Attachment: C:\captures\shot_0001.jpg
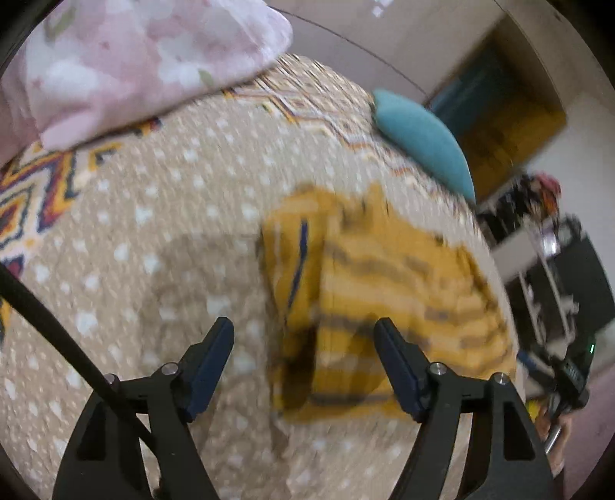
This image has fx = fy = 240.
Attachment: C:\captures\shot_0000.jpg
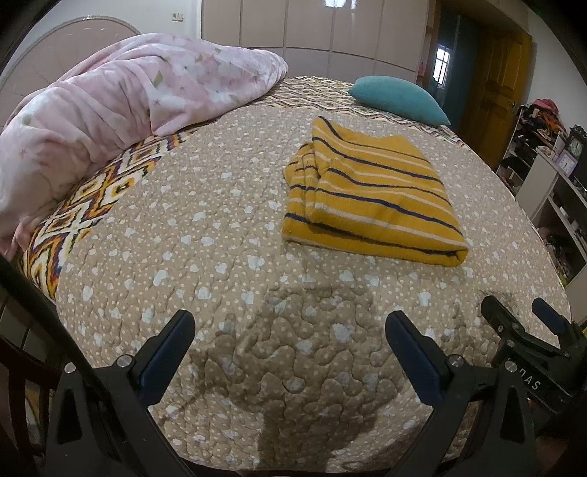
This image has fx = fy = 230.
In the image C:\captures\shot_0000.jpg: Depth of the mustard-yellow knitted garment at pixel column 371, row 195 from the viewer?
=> ~20.2 centimetres
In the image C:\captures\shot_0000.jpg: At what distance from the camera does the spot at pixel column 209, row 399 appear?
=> ~13.3 centimetres
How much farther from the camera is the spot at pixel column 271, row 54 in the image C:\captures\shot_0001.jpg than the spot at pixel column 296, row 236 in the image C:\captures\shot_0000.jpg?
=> 19.9 centimetres
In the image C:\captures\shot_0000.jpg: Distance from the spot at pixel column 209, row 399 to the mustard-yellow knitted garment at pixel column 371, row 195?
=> ~22.5 centimetres
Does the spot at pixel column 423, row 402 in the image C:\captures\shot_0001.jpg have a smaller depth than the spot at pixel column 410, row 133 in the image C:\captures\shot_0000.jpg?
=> Yep
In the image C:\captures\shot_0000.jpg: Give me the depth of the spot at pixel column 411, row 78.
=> ~145.1 centimetres
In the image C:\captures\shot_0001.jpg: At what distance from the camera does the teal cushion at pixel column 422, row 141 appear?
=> ~53.6 centimetres
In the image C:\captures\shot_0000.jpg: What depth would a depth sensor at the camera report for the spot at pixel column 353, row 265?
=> ~21.4 centimetres
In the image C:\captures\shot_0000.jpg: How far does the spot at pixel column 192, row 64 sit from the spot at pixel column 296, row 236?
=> ~55.8 centimetres
